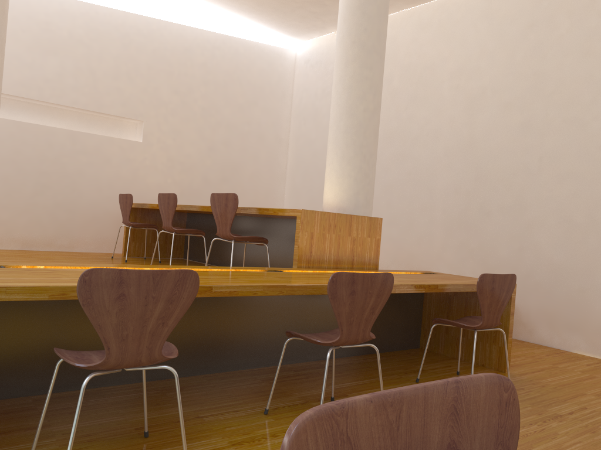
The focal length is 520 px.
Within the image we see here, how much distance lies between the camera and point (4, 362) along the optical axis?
2288 millimetres

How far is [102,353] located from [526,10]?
4.91 meters

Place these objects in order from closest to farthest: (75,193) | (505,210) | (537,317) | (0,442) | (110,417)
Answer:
1. (0,442)
2. (110,417)
3. (537,317)
4. (505,210)
5. (75,193)

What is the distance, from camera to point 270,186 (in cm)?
761

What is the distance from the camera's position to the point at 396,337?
389 centimetres

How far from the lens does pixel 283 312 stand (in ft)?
10.6

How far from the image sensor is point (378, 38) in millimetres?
4301

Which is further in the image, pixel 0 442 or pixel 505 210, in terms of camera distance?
pixel 505 210

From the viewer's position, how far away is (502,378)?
0.67 m

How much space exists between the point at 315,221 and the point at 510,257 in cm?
242

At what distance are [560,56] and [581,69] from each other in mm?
246

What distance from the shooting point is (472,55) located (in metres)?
5.38

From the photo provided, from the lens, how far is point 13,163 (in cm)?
555

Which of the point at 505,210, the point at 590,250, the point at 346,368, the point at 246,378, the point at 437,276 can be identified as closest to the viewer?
the point at 246,378

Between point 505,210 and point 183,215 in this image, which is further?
point 183,215

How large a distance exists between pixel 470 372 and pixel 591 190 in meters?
2.06

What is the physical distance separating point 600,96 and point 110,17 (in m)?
5.23

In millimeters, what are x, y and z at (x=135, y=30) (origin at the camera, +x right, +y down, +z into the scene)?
(-1991, -2353, 6294)

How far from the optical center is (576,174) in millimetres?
4480

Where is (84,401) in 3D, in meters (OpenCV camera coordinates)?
(-0.98, 0.80, 2.35)

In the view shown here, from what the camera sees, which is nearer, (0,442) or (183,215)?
(0,442)

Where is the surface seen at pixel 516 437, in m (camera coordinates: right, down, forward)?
(0.28, 0.28, 0.67)

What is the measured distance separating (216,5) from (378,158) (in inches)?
112
